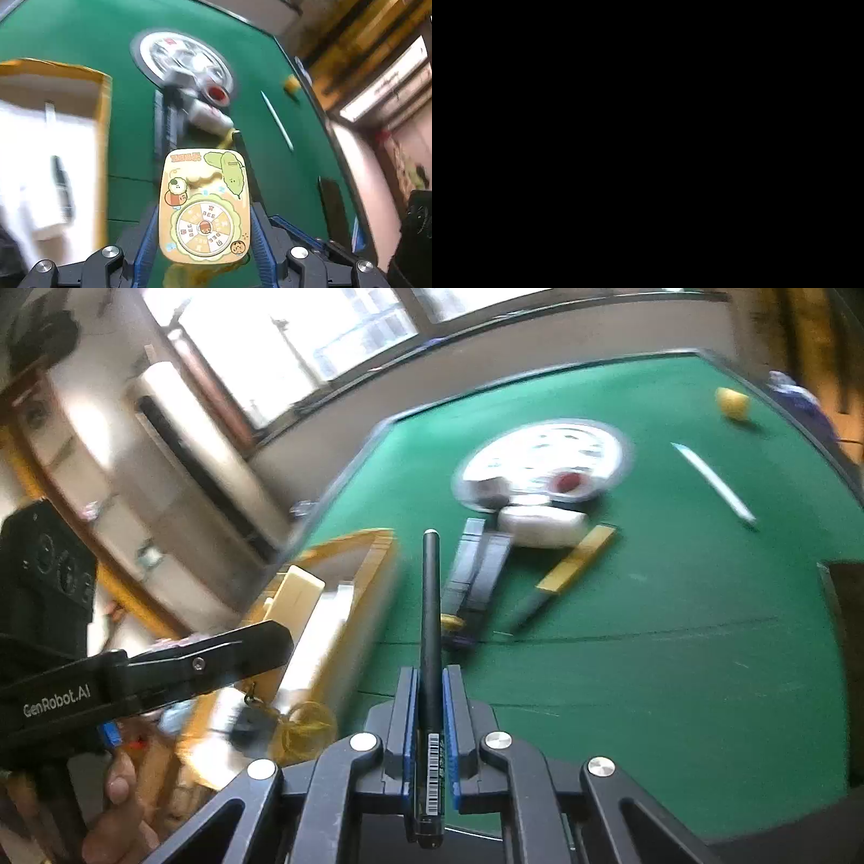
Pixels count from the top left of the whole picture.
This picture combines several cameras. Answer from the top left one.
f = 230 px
[request] What width must the gripper clear to close on the yellow spinner toy located at (204, 208)?
(A) 2.3 cm
(B) 4.6 cm
[reply] (B)
[request] How far is the yellow-rimmed box located at (103, 113) from me, looking through this camera?
(A) 12.9 cm
(B) 6.9 cm
(C) 24.1 cm
[reply] (C)
[request] Can you see whether the yellow spinner toy located at (204, 208) or the green worktop located at (86, 12) is farther from the camera?
(A) the yellow spinner toy
(B) the green worktop
[reply] (B)
[request] Give the 3D distance separating the green worktop located at (86, 12) and the yellow spinner toy located at (204, 208).
(A) 48.4 cm
(B) 68.2 cm
[reply] (A)
